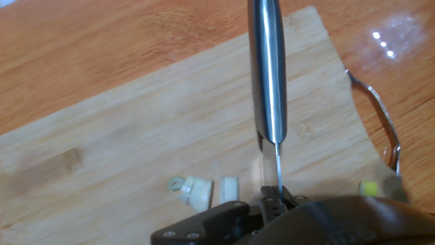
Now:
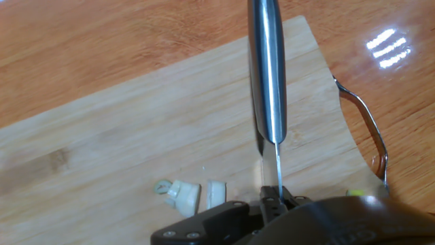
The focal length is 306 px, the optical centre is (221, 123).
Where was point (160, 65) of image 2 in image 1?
[169, 61]
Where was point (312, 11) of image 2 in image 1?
[321, 2]
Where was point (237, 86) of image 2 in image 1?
[247, 80]
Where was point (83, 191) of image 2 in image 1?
[99, 188]
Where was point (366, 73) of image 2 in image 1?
[377, 62]
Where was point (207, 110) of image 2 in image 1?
[218, 105]
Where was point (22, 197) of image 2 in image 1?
[39, 196]
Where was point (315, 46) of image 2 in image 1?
[325, 37]
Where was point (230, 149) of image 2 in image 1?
[242, 143]
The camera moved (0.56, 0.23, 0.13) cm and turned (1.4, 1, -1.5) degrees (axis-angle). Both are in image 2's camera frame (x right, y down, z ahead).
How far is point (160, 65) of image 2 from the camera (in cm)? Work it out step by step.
Same point in image 1: (169, 61)
Lens distortion: small
Corrected for the turn = (169, 61) rotated by (-1.4, -1, 1.5) degrees = (165, 67)
Disparity in x = 165 - 160 = 5 px, too small to triangulate
Depth ≈ 29.5 cm
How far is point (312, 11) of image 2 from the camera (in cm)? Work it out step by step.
Same point in image 1: (321, 2)
Lens distortion: small
Corrected for the turn = (321, 2) rotated by (-1.4, -1, 1.5) degrees = (317, 14)
Disparity in x = 317 - 312 = 5 px, too small to triangulate
Depth ≈ 30.6 cm
